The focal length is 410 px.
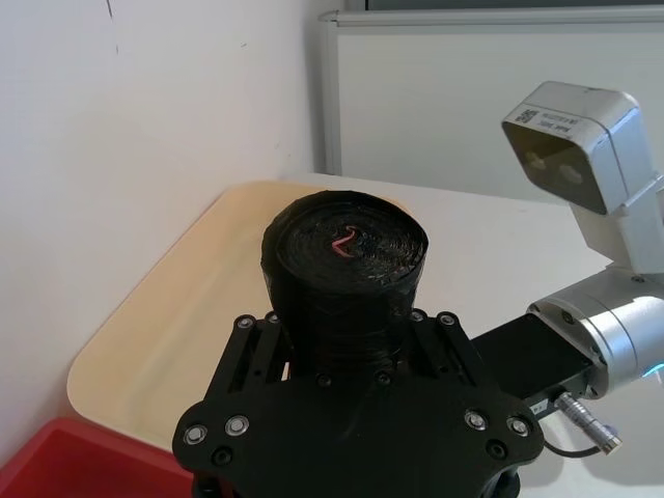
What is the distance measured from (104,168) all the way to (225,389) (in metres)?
0.310

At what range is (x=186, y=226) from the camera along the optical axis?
49.4cm

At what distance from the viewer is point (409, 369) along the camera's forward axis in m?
0.149

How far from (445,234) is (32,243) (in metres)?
0.501

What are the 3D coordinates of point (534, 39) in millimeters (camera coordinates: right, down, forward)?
(350, -361, 694)

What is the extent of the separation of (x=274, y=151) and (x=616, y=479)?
2.000 feet

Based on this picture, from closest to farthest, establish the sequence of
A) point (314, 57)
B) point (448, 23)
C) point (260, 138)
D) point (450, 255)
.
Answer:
point (450, 255) < point (260, 138) < point (448, 23) < point (314, 57)

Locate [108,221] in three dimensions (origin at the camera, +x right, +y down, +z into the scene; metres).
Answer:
(-0.206, -0.027, 0.375)

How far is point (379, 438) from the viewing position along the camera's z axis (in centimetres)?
10.0

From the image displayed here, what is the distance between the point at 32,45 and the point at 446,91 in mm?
676

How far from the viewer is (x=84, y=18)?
315mm

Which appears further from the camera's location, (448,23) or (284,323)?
(448,23)

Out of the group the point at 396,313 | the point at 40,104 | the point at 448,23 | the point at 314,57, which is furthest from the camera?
the point at 314,57

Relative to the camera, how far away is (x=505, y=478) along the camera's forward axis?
9.9 centimetres

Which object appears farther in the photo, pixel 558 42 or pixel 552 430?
pixel 558 42

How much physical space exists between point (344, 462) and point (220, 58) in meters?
0.507

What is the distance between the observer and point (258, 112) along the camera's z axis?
61.4 cm

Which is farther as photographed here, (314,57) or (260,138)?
(314,57)

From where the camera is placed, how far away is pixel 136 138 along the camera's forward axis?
0.388 m

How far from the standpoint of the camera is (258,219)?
24.18 inches

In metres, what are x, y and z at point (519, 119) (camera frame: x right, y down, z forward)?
(0.074, -0.051, 0.159)

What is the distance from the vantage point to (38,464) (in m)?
0.303

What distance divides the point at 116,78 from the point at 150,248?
0.171 metres
